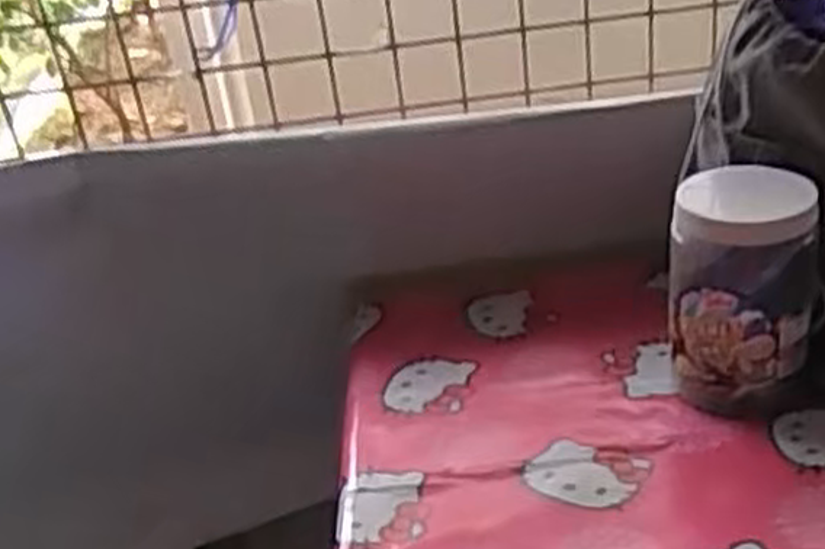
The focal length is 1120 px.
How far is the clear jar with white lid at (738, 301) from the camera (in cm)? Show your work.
Edge pixels: (726, 165), (726, 408)
Real span ≈ 17.8 cm
Span in the image = 408 - 165 = 243 px
Distance = focal length * real span / span in the image = 1120 * 17.8 / 243 = 82.0 cm
